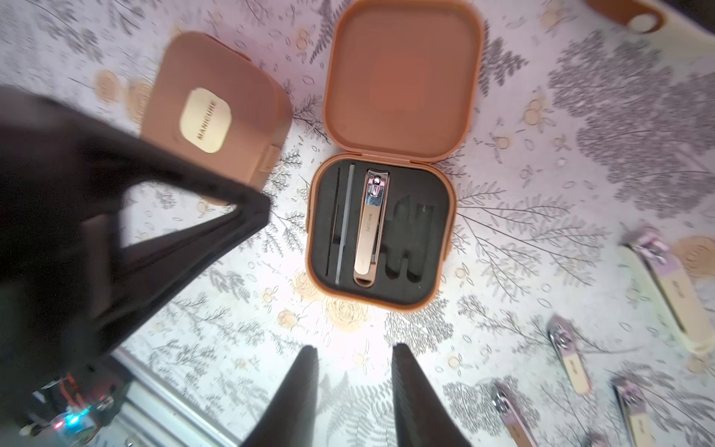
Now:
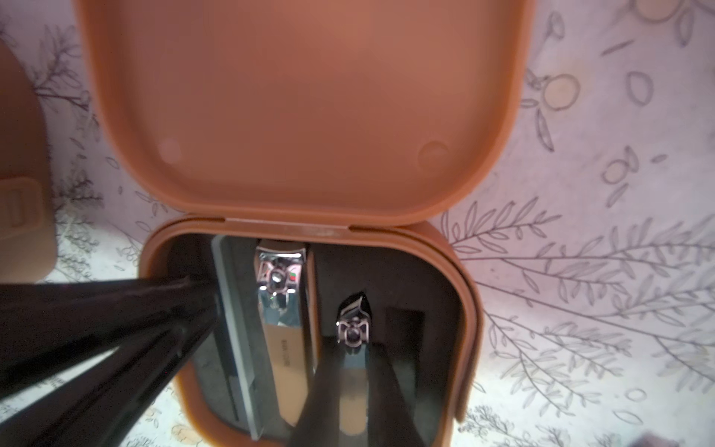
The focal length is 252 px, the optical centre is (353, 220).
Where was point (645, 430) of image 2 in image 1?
[553, 311]
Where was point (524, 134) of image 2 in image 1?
[490, 156]
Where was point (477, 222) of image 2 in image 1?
[472, 190]
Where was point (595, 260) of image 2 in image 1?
[520, 212]
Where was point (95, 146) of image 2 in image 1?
[308, 140]
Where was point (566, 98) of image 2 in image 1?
[505, 145]
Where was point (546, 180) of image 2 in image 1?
[499, 175]
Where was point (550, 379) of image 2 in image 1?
[505, 276]
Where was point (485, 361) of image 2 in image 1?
[473, 264]
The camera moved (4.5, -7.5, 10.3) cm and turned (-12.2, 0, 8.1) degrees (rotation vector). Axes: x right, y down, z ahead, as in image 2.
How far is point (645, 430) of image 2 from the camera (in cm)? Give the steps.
Same point in image 1: (553, 311)
Lens distortion: small, but non-square pixels can throw off triangulation
Depth by eye ≈ 9.7 cm
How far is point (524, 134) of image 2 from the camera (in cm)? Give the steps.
Same point in image 1: (490, 156)
Lens distortion: small
Without the rotation = (490, 156) rotated by (12.2, 0, -8.1) degrees = (487, 74)
Shift in y = 74 - 134 = -60 px
Pixels from centre = 74 - 220 = -146 px
Depth = (focal length × move down - pixels from centre × move ahead) / shift = (252 × (-7.5) - (-146) × 10.3) / (-60) = (-1890 - (-1503.8)) / (-60) = -386.2 / (-60) = 6.4 cm
